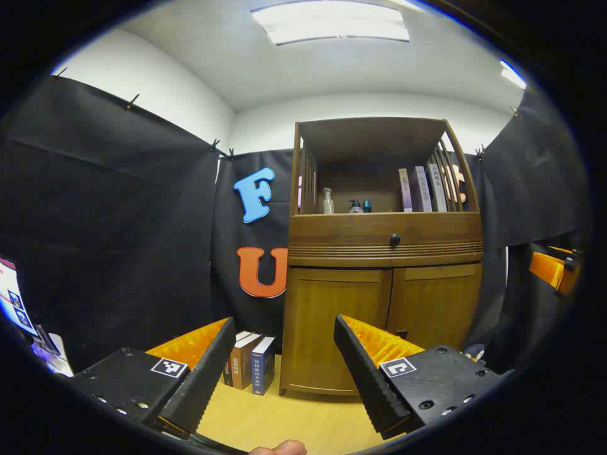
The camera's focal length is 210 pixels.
Question: Who's closer to the camera, the point at x=308, y=336 or the open shelf at x=368, y=205?
Answer: The point at x=308, y=336 is in front.

Question: Which sits in front relative to the camera, the wooden shoe cabinet at x=387, y=253 or the point at x=352, y=342?
Answer: The point at x=352, y=342 is nearer.

Question: From the camera, how far is the point at x=274, y=186? Round it.
Answer: Around 1.05 m.

Question: I need to know: is the point at x=318, y=84 over 1 m from the camera?
Answer: Yes

Question: Find the depth of the point at x=145, y=164. Round it.
Answer: Somewhere near 0.68 m.

